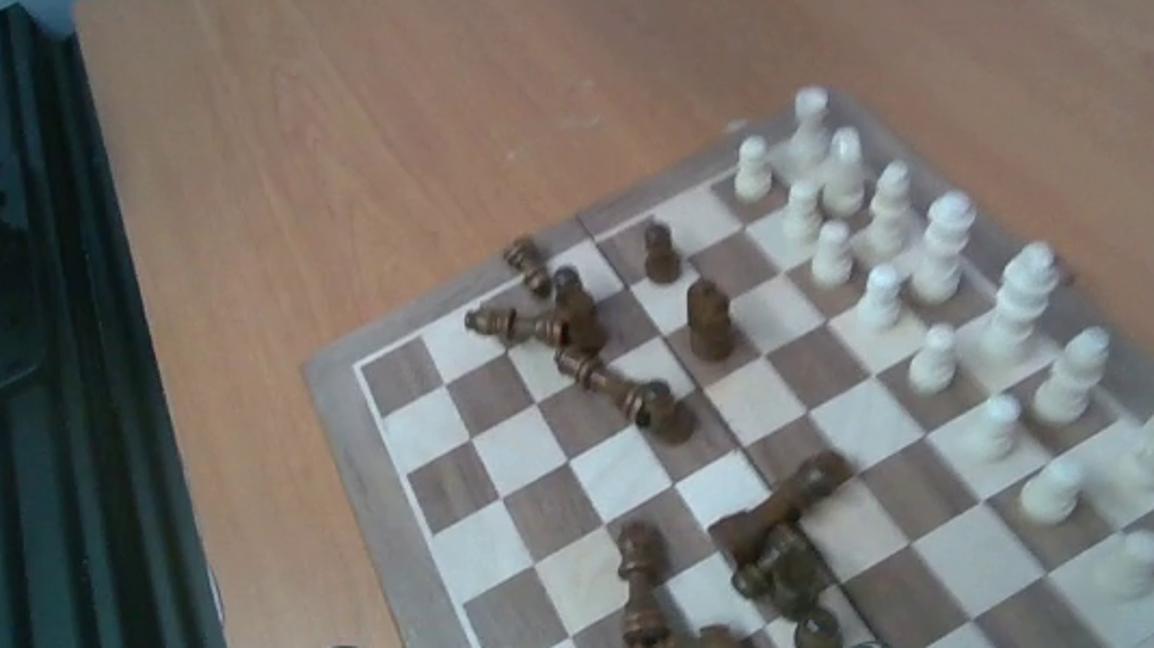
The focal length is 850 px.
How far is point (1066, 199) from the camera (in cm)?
37.9
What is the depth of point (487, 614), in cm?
30.5
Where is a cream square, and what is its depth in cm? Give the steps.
Position in the image: (975, 556)
Edges: (946, 585), (1011, 531)
Apparent size = √((1011 − 946)² + (585 − 531)²) = 85 px
Physical size ≈ 3.0 cm
Distance from the camera = focal length × physical size / apparent size = 850 × 3.0 / 85 = 30.0 cm
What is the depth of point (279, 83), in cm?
53.7
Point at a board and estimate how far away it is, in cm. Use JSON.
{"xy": [495, 476], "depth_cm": 33.3}
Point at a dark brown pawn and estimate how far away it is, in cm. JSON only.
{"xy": [660, 255], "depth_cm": 35.2}
